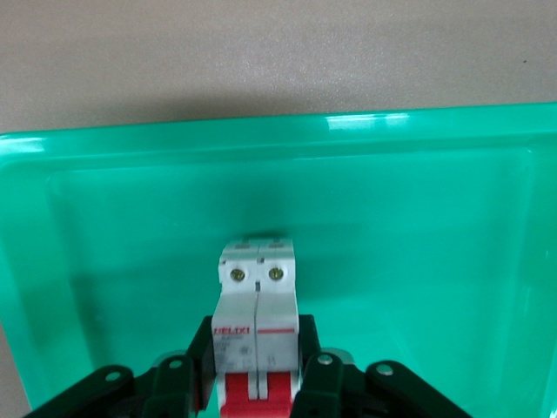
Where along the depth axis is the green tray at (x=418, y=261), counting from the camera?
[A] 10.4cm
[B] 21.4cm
[B] 21.4cm
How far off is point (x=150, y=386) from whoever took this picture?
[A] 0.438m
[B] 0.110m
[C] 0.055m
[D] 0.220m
[B] 0.110m
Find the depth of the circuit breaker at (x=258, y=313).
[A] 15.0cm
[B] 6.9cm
[A] 15.0cm
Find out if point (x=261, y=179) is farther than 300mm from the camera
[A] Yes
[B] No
[B] No
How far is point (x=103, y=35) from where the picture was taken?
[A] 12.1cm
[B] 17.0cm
[B] 17.0cm
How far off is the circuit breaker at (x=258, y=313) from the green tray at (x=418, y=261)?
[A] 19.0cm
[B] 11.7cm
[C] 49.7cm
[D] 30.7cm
[B] 11.7cm
